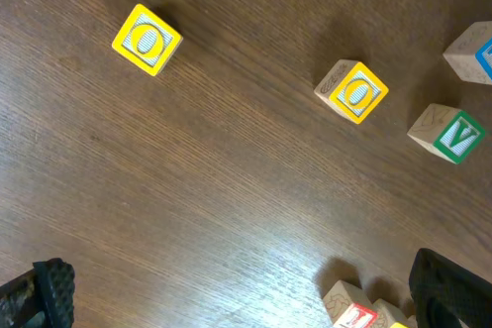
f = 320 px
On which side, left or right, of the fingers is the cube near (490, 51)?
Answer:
right
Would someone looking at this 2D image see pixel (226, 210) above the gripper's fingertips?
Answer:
yes
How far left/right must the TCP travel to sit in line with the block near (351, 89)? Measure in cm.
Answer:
right 7.9 cm
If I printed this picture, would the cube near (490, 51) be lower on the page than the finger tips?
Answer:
no
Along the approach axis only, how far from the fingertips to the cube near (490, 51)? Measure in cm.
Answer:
roughly 15.1 cm
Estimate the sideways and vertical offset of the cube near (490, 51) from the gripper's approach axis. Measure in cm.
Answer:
right 17.1 cm; up 4.5 cm
